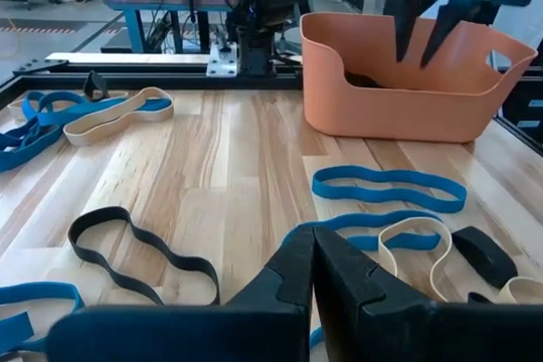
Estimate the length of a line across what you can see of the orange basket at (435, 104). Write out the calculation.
Physical size ≈ 25.2 cm
Edges: (303, 72), (513, 84)
Size in the image = √((513 - 303)² + (84 - 72)²) = 210 px
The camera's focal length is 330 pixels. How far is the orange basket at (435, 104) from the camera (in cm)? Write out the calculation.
Distance from the camera = focal length × physical size / size in the image = 330 × 25.2 / 210 = 39.6 cm
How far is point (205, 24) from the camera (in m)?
2.50
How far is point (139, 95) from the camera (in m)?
0.46
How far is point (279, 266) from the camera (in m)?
0.07
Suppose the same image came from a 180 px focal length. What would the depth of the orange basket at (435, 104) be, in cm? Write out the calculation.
Distance from the camera = focal length × physical size / size in the image = 180 × 25.2 / 210 = 21.6 cm
